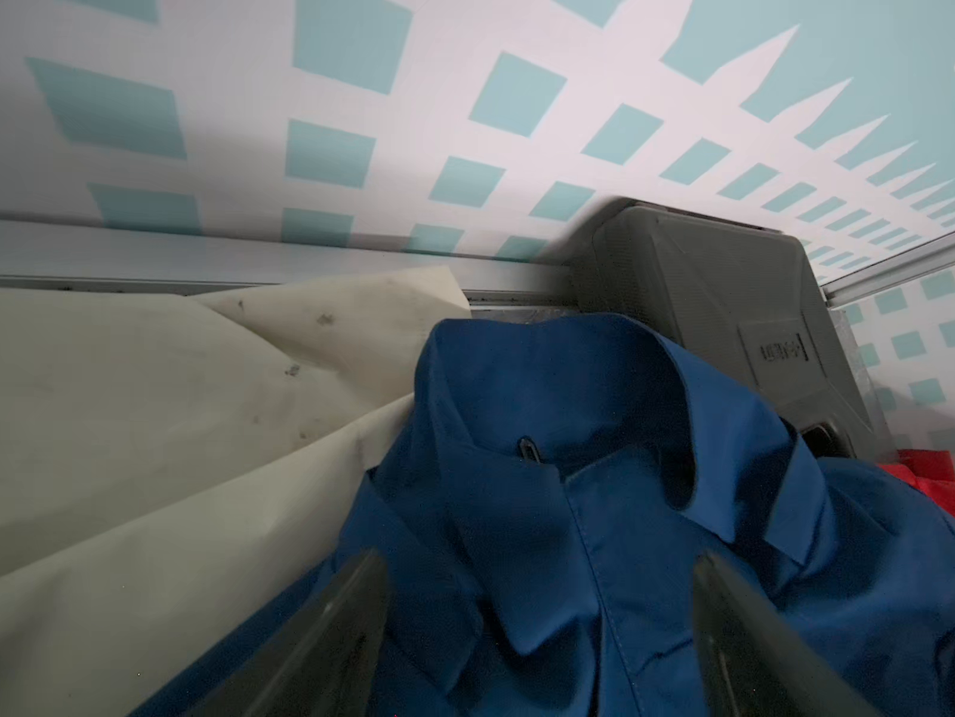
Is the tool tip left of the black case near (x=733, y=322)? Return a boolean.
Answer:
true
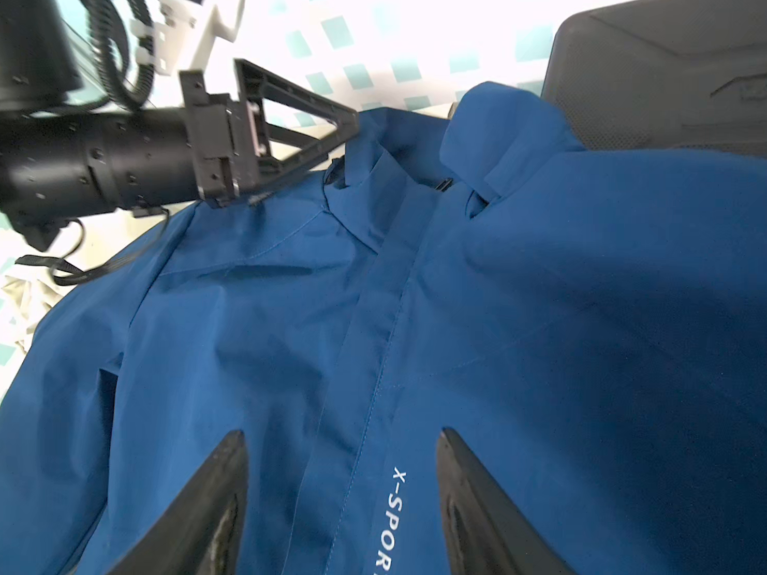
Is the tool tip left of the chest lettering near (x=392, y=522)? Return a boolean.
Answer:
true
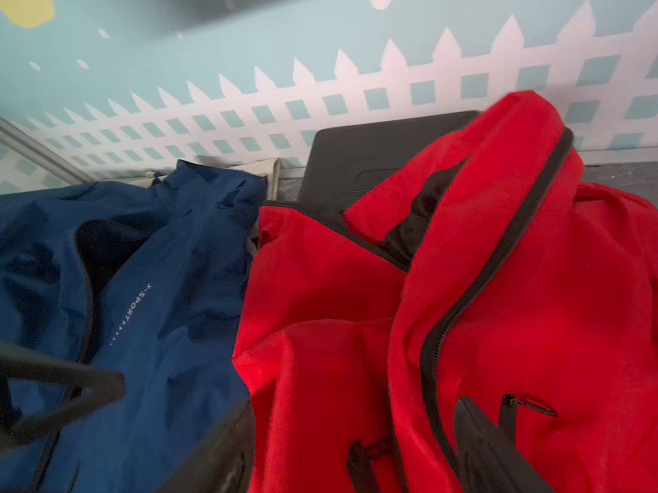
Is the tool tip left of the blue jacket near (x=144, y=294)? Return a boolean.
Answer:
false
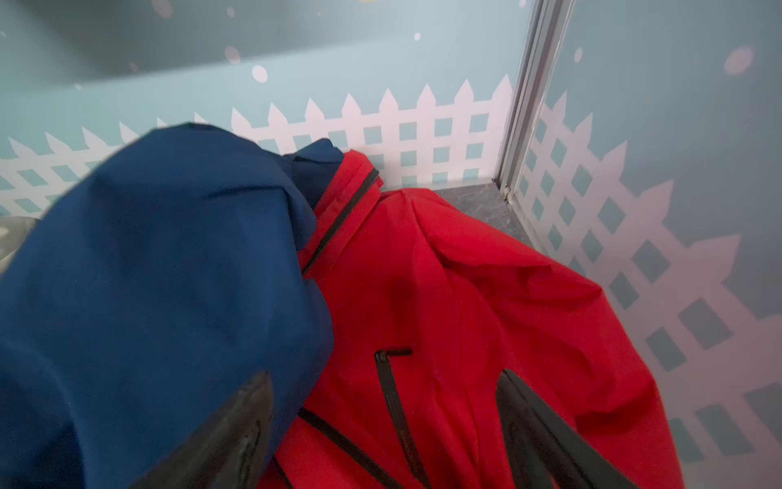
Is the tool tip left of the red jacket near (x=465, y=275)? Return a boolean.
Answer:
true
